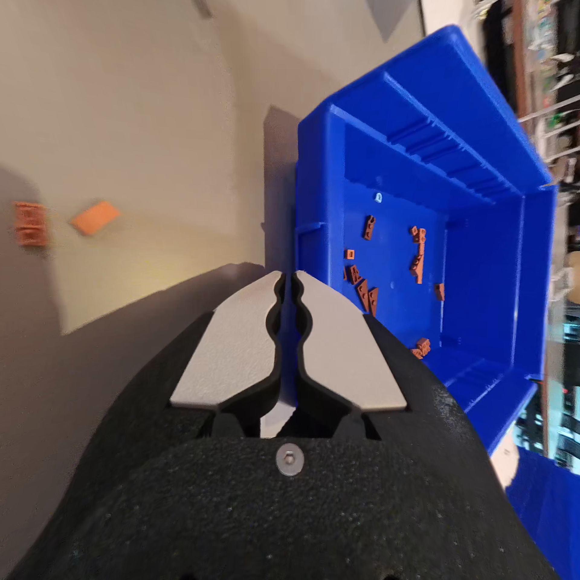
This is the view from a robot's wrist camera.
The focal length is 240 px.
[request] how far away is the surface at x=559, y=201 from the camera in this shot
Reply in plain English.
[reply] From where the picture was taken, the surface at x=559, y=201 is about 1436 millimetres away.
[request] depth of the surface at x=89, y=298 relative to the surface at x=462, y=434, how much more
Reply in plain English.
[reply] Along the optical axis, the surface at x=89, y=298 is offset behind the surface at x=462, y=434 by 53 millimetres.
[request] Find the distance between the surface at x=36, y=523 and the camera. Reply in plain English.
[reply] From where the picture was taken, the surface at x=36, y=523 is about 104 millimetres away.
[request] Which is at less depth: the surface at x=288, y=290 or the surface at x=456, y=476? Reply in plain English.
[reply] Looking at the surface at x=288, y=290 and the surface at x=456, y=476, the camera sits closer to the surface at x=456, y=476.
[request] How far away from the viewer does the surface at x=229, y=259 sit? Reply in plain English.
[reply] The z-distance from the camera to the surface at x=229, y=259 is 151 millimetres.
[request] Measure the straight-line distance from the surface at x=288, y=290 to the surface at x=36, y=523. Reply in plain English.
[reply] Going straight from the surface at x=288, y=290 to the surface at x=36, y=523 covers 161 millimetres.
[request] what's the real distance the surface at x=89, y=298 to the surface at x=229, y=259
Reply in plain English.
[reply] The surface at x=89, y=298 and the surface at x=229, y=259 are 71 millimetres apart.
